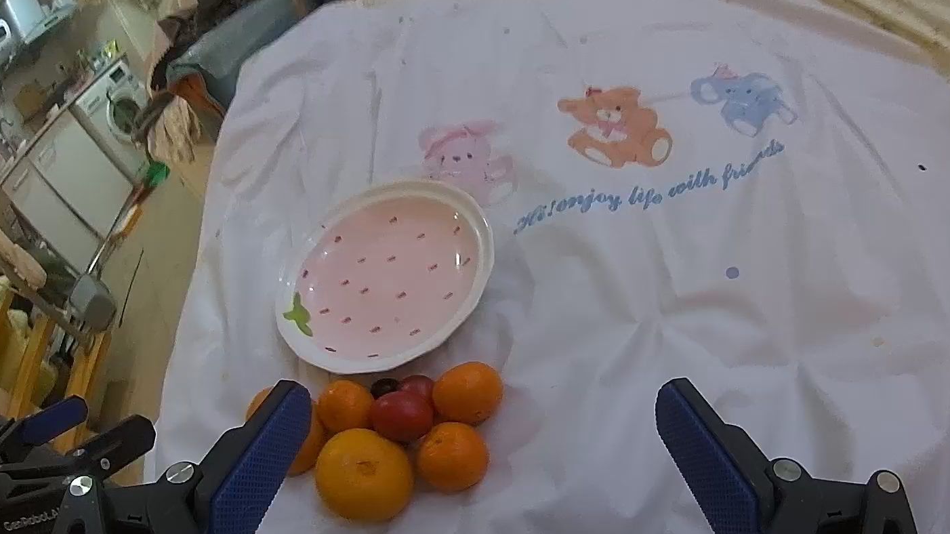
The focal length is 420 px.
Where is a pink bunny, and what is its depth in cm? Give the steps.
Location: (458, 151)
Edge pixels: (425, 171), (511, 159)
Span in pixels = √((511 − 425)² + (171 − 159)²) = 87 px
Actual span ≈ 9.1 cm
Distance from the camera = focal length × actual span ÷ span in pixels = 420 × 9.1 ÷ 87 = 43.9 cm
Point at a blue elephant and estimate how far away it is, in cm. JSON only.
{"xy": [751, 99], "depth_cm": 36.3}
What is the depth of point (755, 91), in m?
0.369
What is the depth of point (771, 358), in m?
0.225
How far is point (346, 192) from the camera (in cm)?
43.1
